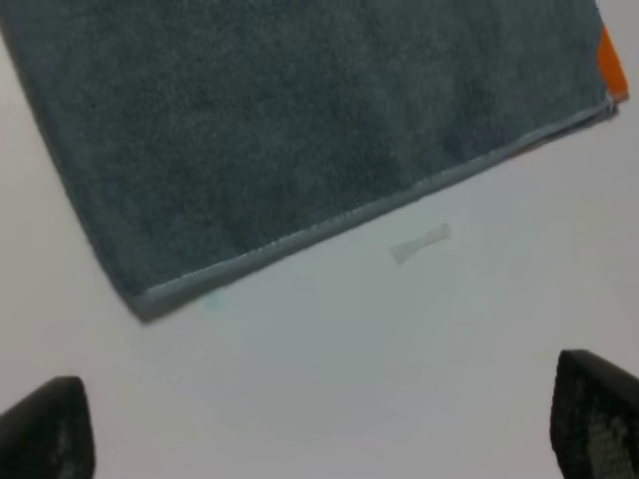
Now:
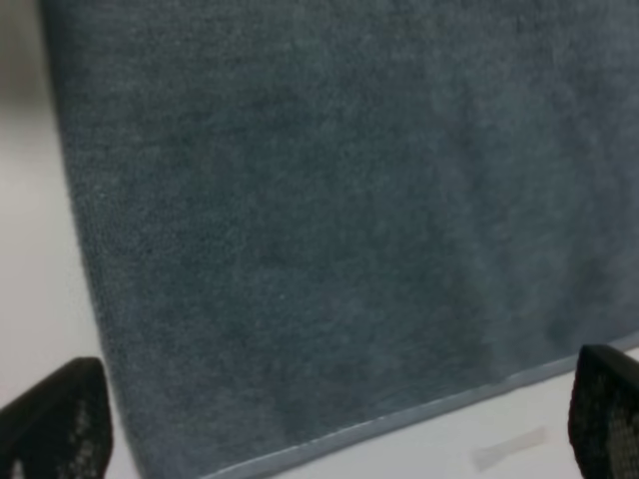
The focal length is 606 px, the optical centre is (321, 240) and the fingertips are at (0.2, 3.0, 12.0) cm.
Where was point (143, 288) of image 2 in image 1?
[92, 137]
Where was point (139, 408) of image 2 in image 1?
[107, 233]
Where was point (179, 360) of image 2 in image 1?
[135, 194]
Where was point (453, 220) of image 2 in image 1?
[353, 57]
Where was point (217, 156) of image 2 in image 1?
[137, 19]
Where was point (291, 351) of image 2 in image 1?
[229, 179]
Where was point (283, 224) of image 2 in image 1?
[206, 73]
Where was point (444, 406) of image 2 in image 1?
[365, 213]
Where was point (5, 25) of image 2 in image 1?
out of view
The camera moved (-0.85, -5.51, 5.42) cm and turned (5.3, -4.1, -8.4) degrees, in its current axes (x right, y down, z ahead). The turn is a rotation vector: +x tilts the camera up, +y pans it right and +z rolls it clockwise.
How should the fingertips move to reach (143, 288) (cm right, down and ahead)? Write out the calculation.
In image 1: (92, 137)
Lens distortion: small
Corrected for the turn = (92, 137) rotated by (-5.3, 4.1, 8.4) degrees = (156, 168)
Parallax in y = 168 − 288 = -120 px
Pixels from centre = 168 − 240 = -72 px
Depth = (focal length × move down − pixels from centre × move ahead) / parallax = (606 × (-5.51) − (-72) × 5.42) / (-120) = (-3339.06 − (-390.24)) / (-120) = -2948.82 / (-120) = 24.6 cm
Right of the camera = (x − centre x) × depth / focal length = (143 − 321) × 24.6 / 606 = -7.2 cm
Down from the camera = (y − centre y) × depth / focal length = (288 − 240) × 24.6 / 606 = 1.9 cm
Offset = (right, down, depth) − fingertips = (-7.2, 1.9, 24.6) − (0.2, 3.0, 12.0) = (-7.4, -1.1, 12.6) cm
If I closed now, would that point be between the fingertips? no
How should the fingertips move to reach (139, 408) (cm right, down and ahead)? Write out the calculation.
In image 1: (107, 233)
Lens distortion: small
Corrected for the turn = (107, 233) rotated by (-5.3, 4.1, 8.4) degrees = (154, 261)
Parallax in y = 261 − 408 = -147 px
Pixels from centre = 261 − 240 = 21 px
Depth = (focal length × move down − pixels from centre × move ahead) / parallax = (606 × (-5.51) − 21 × 5.42) / (-147) = (-3339.06 − 113.82) / (-147) = -3452.88 / (-147) = 23.5 cm
Right of the camera = (x − centre x) × depth / focal length = (139 − 321) × 23.5 / 606 = -7.1 cm
Down from the camera = (y − centre y) × depth / focal length = (408 − 240) × 23.5 / 606 = 6.5 cm
Offset = (right, down, depth) − fingertips = (-7.1, 6.5, 23.5) − (0.2, 3.0, 12.0) = (-7.3, 3.5, 11.5) cm
If I closed now, would that point be between the fingertips? no
